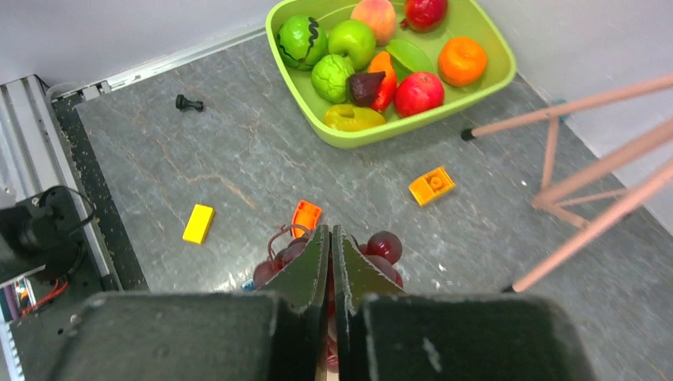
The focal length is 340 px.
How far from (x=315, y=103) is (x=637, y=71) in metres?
0.462

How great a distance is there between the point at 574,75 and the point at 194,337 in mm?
684

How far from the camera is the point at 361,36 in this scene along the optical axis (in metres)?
0.535

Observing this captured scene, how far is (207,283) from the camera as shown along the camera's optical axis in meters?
0.445

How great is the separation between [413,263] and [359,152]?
0.186 m

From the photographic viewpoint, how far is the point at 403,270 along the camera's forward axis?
1.553ft

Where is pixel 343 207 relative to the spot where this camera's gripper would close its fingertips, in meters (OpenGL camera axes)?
(0.013, -0.006, -0.352)

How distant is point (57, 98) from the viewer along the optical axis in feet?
1.820

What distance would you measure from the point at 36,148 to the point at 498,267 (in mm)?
689

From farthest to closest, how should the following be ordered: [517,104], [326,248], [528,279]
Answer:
[517,104]
[528,279]
[326,248]

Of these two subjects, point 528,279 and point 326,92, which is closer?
point 528,279

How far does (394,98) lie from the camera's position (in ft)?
1.746

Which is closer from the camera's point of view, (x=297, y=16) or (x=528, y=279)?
(x=528, y=279)

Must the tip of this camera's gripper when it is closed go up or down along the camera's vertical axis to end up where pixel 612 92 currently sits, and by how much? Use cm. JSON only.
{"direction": "up", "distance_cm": 11.8}

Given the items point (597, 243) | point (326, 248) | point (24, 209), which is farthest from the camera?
point (597, 243)

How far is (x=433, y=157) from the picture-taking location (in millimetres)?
545

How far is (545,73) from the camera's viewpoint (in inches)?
23.19

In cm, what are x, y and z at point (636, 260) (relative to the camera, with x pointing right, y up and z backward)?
(45.1, -10.3, -50.7)

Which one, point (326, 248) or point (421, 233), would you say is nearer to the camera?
point (326, 248)

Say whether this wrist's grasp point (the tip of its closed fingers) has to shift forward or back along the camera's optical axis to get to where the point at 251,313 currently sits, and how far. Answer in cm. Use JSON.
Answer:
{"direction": "back", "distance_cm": 11.7}

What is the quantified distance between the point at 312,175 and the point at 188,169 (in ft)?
0.598

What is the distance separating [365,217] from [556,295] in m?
0.289

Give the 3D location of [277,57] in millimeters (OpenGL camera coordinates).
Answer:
(-83, 195, -495)

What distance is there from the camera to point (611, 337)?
461 millimetres

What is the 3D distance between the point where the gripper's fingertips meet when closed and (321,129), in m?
0.322

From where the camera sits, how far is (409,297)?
34 mm

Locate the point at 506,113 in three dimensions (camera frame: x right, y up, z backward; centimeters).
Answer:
(29.8, 13.5, -59.1)
